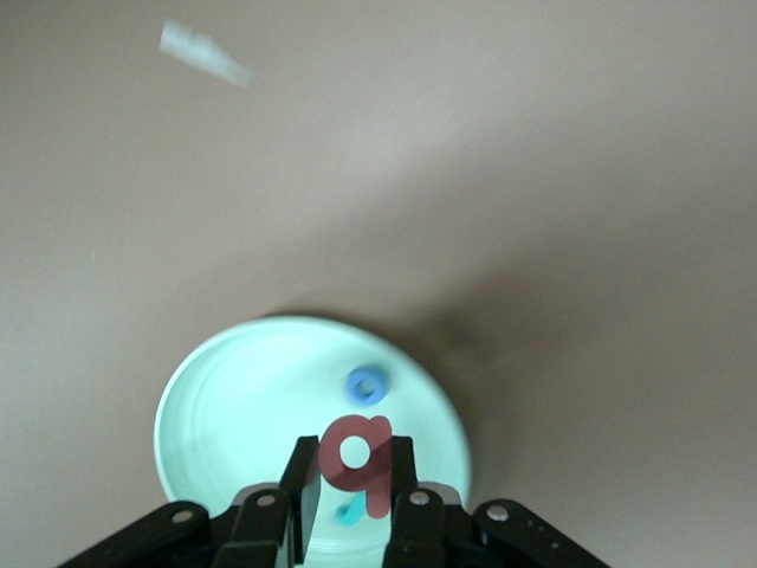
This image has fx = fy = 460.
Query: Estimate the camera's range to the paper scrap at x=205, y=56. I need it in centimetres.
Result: Approx. 25 cm.
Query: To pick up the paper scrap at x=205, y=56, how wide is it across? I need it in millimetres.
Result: Approx. 18 mm.
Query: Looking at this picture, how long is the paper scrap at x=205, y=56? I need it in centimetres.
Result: Approx. 6 cm.
